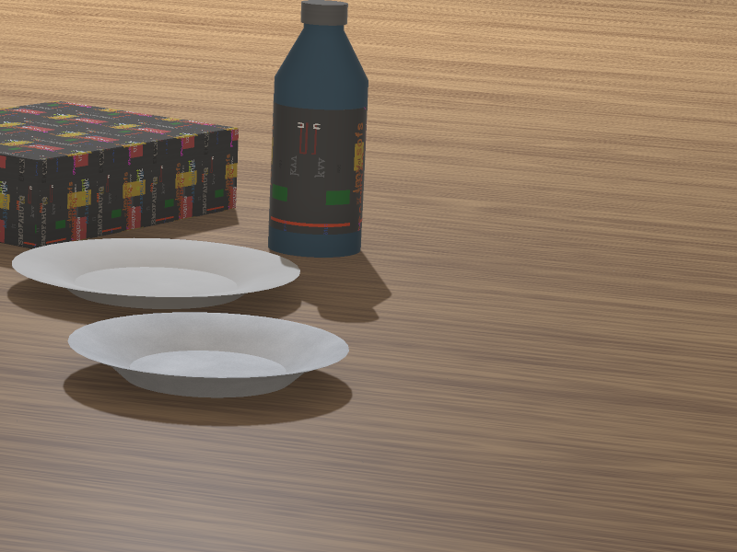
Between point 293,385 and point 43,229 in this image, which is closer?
point 293,385

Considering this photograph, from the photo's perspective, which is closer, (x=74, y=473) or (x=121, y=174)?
(x=74, y=473)

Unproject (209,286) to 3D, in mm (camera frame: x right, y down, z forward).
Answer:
(-95, 6, 1549)

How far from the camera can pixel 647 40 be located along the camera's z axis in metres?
2.989

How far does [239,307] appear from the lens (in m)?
1.515

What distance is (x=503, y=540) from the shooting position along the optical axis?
1.097 metres

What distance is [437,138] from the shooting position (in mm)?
2189

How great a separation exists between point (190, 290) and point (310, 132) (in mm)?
168

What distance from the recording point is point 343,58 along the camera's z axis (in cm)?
165.6

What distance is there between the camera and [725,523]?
1137 millimetres

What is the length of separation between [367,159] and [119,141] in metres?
0.371

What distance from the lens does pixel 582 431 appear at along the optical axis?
1.276m

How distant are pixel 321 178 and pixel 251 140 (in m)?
0.481

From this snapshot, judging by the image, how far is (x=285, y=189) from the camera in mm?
1668

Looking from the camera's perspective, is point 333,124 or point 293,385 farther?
point 333,124

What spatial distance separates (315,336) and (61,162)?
0.340 m

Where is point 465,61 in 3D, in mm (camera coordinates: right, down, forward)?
(102, -225, 2723)
